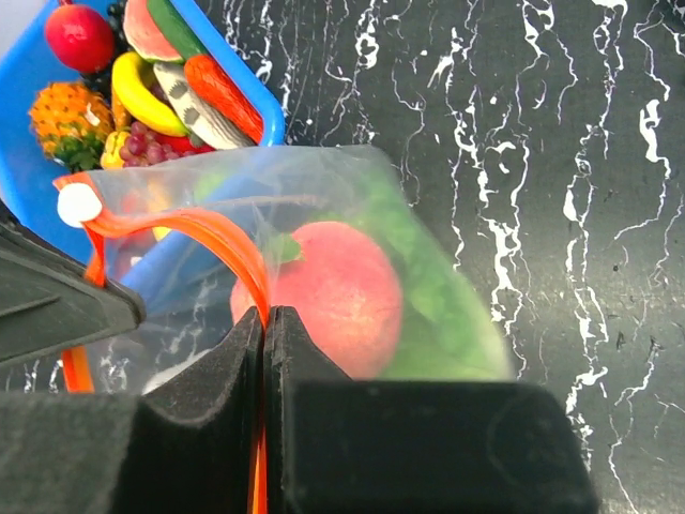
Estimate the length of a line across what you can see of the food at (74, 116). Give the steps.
Real size ≈ 9.9 cm
Edge pixels: (51, 158), (90, 90)
Size in the image = √((90 − 51)² + (158 − 90)²) = 78 px
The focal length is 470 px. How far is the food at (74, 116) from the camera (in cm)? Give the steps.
Depth = focal length × real size ÷ size in the image = 470 × 9.9 ÷ 78 = 59.7 cm
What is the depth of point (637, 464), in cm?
33.8
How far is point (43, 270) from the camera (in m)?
0.20
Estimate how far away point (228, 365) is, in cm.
9.4
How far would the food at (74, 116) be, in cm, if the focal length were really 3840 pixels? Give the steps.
Depth = focal length × real size ÷ size in the image = 3840 × 9.9 ÷ 78 = 487.4 cm
